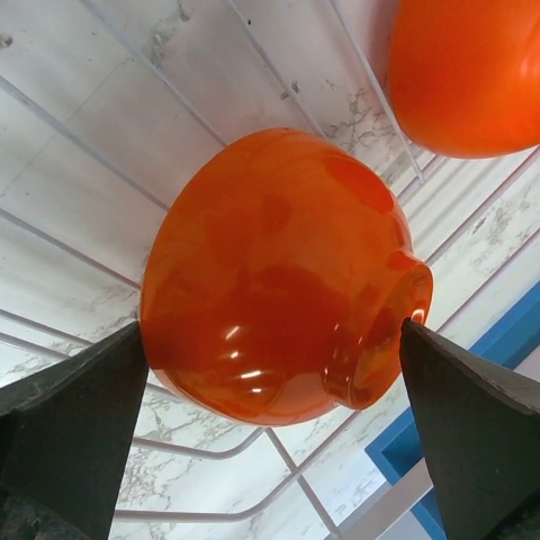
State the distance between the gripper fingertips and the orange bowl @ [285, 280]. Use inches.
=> 1.3 in.
